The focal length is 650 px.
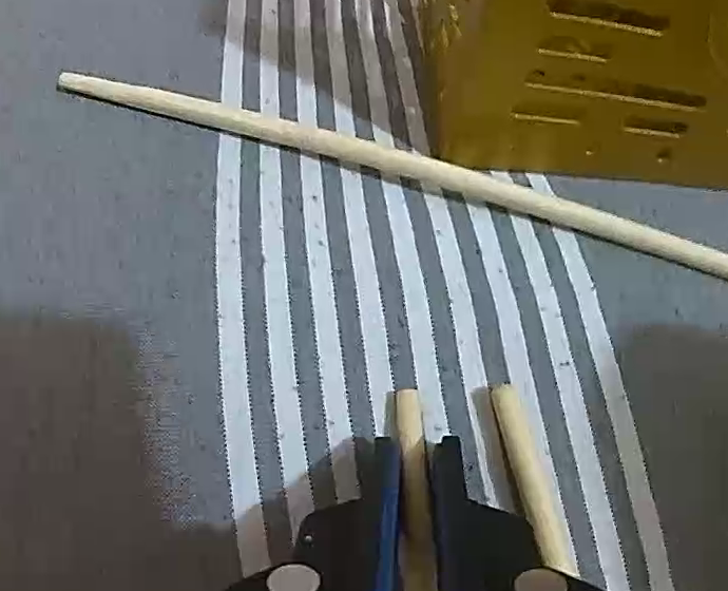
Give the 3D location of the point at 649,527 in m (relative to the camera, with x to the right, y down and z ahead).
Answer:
(0.058, 0.048, 0.120)

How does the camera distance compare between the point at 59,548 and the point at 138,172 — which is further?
the point at 138,172

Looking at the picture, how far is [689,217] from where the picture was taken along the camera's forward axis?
0.533 feet

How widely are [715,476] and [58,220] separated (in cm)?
16.3

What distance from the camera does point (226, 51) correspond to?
0.18 m

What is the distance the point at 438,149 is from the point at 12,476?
0.13 metres

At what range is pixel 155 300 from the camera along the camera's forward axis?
0.449 feet

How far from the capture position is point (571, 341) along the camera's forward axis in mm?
140

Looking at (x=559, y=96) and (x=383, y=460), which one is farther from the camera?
(x=559, y=96)

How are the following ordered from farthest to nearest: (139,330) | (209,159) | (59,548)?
(209,159)
(139,330)
(59,548)

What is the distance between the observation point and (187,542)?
11.3 cm

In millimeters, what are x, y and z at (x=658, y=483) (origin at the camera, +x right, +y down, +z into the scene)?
(62, 40, 124)

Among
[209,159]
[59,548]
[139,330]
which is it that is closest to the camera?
[59,548]

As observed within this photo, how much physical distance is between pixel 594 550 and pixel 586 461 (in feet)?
0.06

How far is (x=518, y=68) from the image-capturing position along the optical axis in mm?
137

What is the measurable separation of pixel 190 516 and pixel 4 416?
0.05 m

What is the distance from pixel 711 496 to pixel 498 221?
82 mm

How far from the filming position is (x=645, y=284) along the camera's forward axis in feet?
0.49

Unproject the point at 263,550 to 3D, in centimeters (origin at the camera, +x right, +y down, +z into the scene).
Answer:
(-1.9, 4.7, 11.4)

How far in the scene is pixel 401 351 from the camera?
0.14 meters

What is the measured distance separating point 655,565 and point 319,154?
0.12m

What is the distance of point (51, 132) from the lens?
0.16 m
